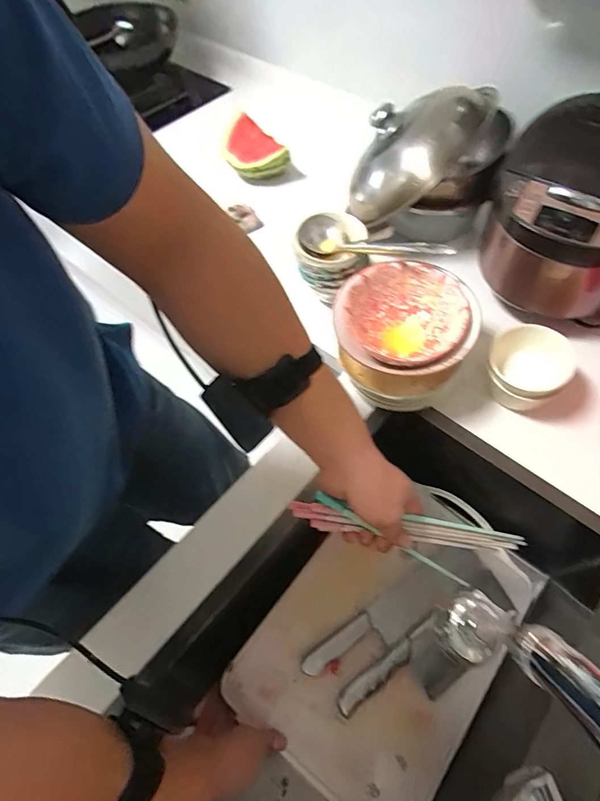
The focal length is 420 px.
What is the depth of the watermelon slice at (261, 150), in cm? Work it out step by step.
Endpoints: (231, 126), (284, 171)
True size ≈ 15.2 cm
Size in pixels = √((284 - 231)² + (171 - 126)²) = 70 px
Depth = focal length × true size / size in pixels = 420 × 15.2 / 70 = 91.2 cm
